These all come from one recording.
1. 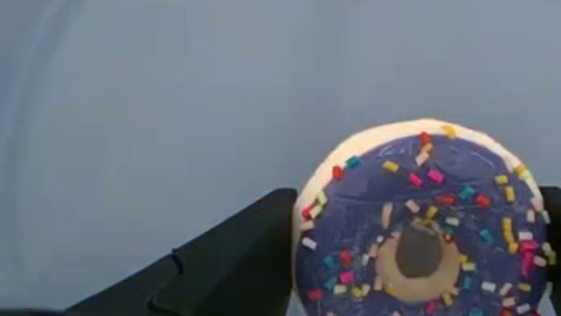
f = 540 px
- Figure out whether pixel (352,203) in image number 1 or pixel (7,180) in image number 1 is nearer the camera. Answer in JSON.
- {"estimate": "pixel (352,203) in image number 1"}
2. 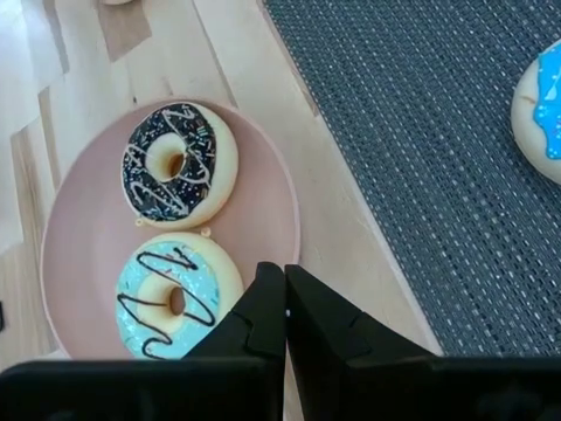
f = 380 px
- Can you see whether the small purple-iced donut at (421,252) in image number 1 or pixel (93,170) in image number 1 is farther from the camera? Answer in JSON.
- {"estimate": "pixel (93,170) in image number 1"}
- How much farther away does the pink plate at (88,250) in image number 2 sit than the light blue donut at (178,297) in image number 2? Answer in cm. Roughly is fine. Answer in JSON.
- {"estimate_cm": 4}
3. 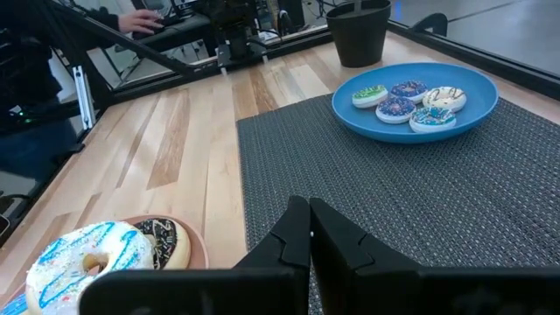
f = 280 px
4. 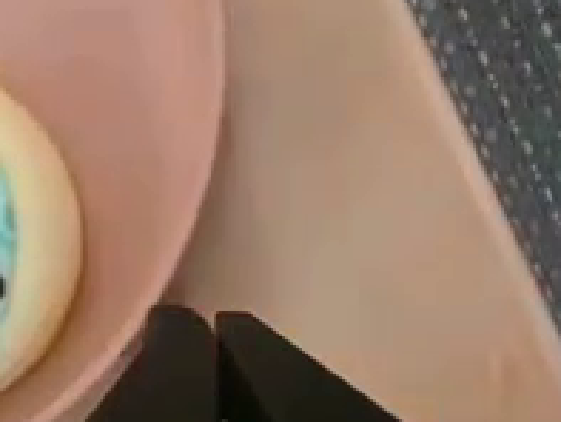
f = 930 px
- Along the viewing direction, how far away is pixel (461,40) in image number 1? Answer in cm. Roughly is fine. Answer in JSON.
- {"estimate_cm": 11}
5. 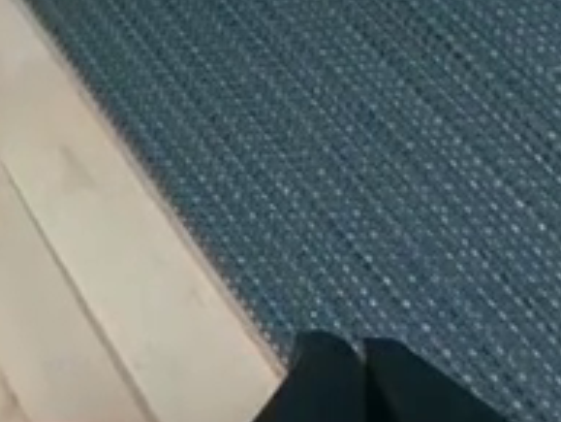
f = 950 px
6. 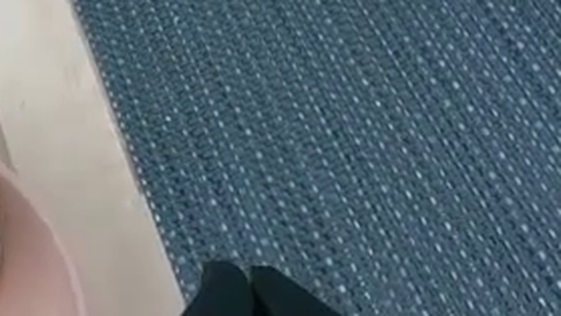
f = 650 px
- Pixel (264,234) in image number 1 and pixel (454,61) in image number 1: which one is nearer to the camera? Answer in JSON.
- {"estimate": "pixel (264,234) in image number 1"}
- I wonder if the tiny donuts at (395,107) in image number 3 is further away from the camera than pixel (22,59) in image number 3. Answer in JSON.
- {"estimate": false}
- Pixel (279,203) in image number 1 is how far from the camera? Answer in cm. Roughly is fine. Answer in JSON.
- {"estimate_cm": 10}
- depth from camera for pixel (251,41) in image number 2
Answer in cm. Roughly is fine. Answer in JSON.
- {"estimate_cm": 28}
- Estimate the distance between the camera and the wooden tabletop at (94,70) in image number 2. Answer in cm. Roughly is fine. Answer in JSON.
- {"estimate_cm": 33}
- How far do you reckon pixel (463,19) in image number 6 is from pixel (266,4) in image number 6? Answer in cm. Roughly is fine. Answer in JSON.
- {"estimate_cm": 8}
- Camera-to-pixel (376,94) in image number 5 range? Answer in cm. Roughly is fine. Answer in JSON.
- {"estimate_cm": 34}
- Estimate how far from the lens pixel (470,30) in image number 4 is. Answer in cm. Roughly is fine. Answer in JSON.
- {"estimate_cm": 21}
